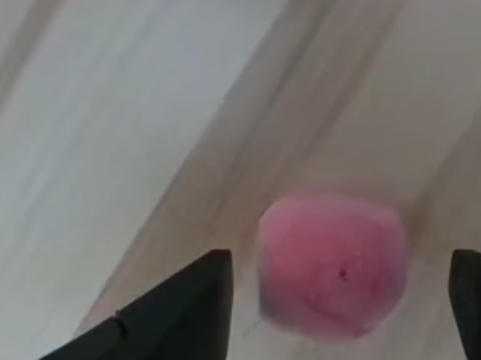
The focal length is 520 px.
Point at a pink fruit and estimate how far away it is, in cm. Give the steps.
Location: (331, 266)
Edges: (258, 267), (408, 267)
Span in the image = 408 - 258 = 150 px
Physical span ≈ 3.1 cm
Depth = focal length × physical span / span in the image = 520 × 3.1 / 150 = 10.7 cm
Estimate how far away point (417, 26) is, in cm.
10.6
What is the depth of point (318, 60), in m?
0.109
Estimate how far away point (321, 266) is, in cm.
10.3
